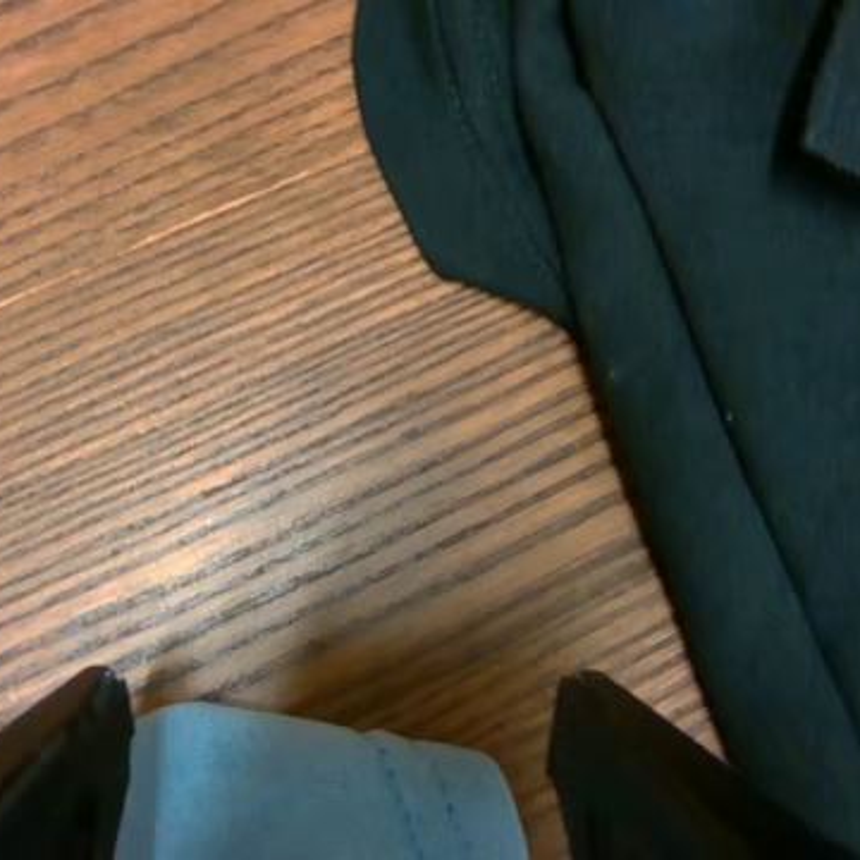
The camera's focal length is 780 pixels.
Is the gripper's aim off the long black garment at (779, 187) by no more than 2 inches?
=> Nope
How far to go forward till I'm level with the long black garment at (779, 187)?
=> ~5.0 centimeters
